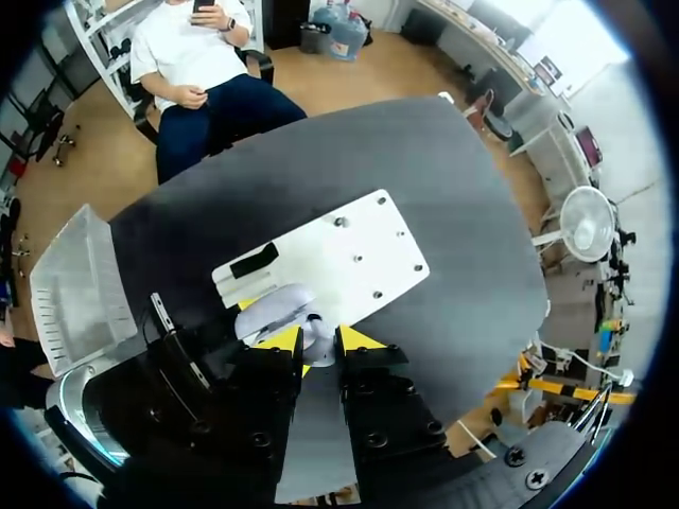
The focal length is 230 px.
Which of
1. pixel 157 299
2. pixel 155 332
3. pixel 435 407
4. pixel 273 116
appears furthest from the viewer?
pixel 273 116

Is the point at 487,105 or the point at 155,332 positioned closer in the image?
the point at 155,332

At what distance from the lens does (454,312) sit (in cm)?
33.7

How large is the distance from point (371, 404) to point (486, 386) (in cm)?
48.8

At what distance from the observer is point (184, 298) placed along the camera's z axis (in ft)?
0.929

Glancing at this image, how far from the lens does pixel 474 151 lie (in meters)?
0.424

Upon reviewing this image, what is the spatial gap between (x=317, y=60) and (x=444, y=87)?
1.219 m

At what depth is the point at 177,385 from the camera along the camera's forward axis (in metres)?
0.105

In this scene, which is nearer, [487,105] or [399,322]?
[399,322]

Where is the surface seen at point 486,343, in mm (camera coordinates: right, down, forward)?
(320, 193, 337)

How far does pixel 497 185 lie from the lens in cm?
41.5

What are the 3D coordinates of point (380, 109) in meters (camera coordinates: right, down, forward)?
(0.112, -0.288, 0.399)

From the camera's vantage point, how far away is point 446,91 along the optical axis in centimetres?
153.0

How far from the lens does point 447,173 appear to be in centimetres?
39.0

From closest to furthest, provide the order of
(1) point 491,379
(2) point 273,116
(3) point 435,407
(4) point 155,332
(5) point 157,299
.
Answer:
(5) point 157,299 → (4) point 155,332 → (3) point 435,407 → (1) point 491,379 → (2) point 273,116

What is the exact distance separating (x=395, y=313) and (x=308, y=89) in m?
1.545

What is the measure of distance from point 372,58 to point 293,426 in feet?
7.744

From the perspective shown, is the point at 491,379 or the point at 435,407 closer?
the point at 435,407

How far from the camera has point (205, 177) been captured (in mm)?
323

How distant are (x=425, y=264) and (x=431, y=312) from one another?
0.080 metres

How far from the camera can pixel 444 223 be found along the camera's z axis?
0.365m

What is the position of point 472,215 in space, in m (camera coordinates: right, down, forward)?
(0.292, -0.063, 0.381)

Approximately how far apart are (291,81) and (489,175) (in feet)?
4.863
